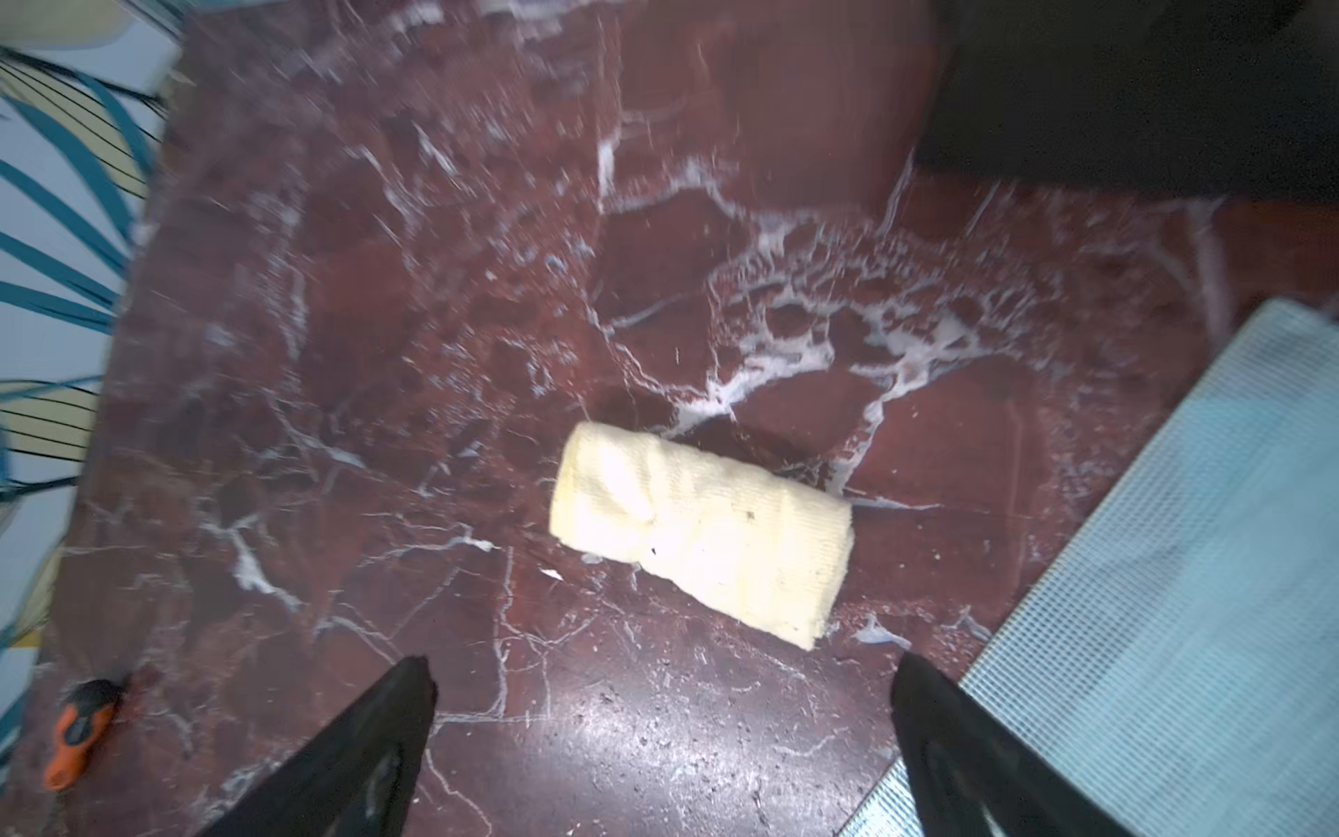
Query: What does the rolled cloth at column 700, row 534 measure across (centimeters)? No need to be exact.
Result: Around 6 cm.
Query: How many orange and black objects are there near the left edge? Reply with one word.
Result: One
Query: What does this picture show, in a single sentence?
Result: A gripper's view of a small cream-coloured folded cloth lying on a reddish-brown surface with white veins.
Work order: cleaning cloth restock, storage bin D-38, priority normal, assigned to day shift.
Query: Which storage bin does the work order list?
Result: Bin D-38
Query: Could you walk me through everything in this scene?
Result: A folded or rolled cream-coloured cloth lies on a dark reddish-brown surface with white marble-like veins. A pale bluish mesh-textured sheet is at the lower right, a dark shape fills the upper right corner, and a small orange and black object sits at the lower left. Two dark gripper fingers reach in from the bottom, and blue and black strands are visible along the left edge.
